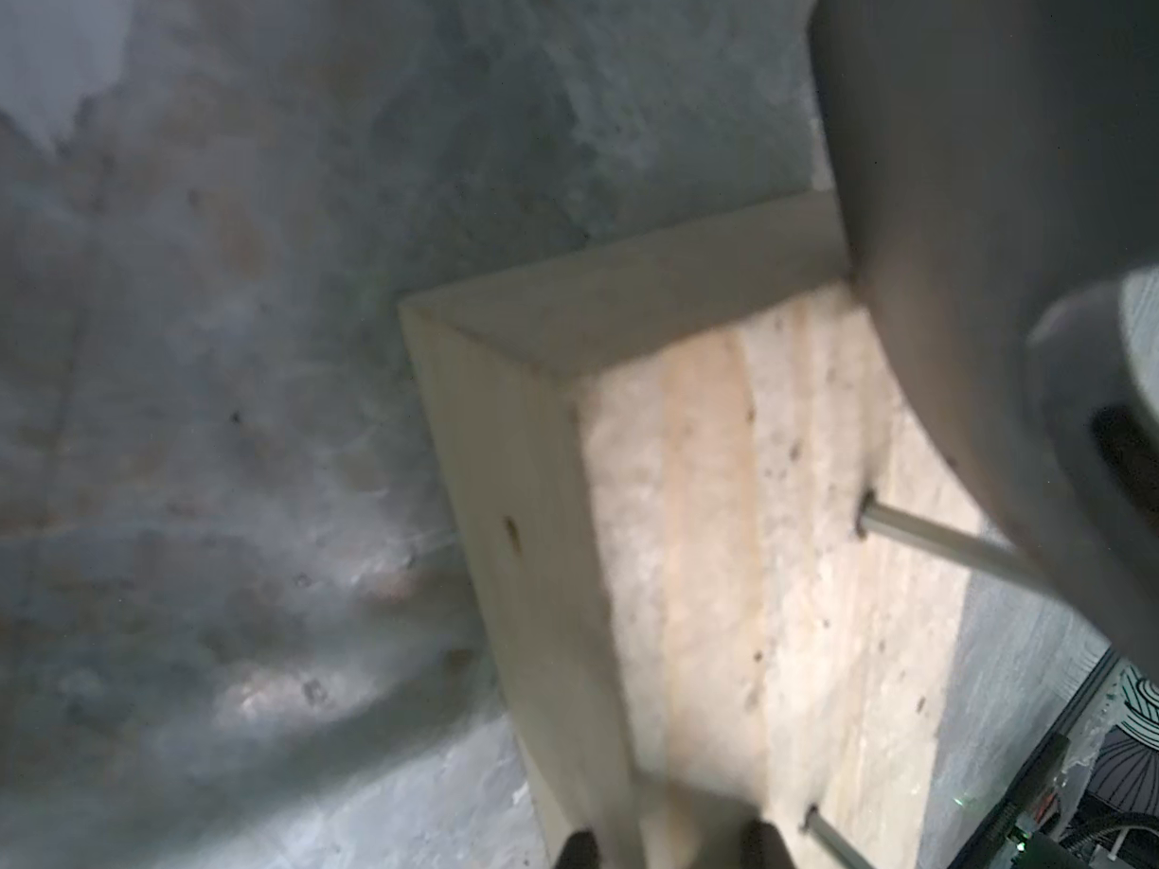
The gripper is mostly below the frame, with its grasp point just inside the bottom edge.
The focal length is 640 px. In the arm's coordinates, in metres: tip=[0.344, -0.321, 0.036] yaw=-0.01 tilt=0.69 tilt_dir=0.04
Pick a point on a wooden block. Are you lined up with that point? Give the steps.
Wooden block: pixel (669, 414)
Spot straight below the gripper: (667, 848)
Error right in the picture ~ -0.007 m
Error up in the picture ~ 0.068 m
Picture right, in the arm's axes = (cos(yaw), sin(yaw)) = (cos(-0.01), sin(-0.01)) = (1.000, -0.010)
Picture up, in the arm's axes = (-sin(yaw), cos(yaw)) = (0.010, 1.000)
Move = error right * picture right + error up * picture up = -0.007 * (1.000, -0.010) + 0.068 * (0.010, 1.000) = (-0.006, 0.068) m
Goal = tip + move = (0.344, -0.321) + (-0.006, 0.068) = (0.338, -0.253) m
Length of the move = sqrt((-0.006)**2 + 0.068**2) = 0.068 m
Lined up (within 0.02 m)? 0.068 >= 0.02, so no
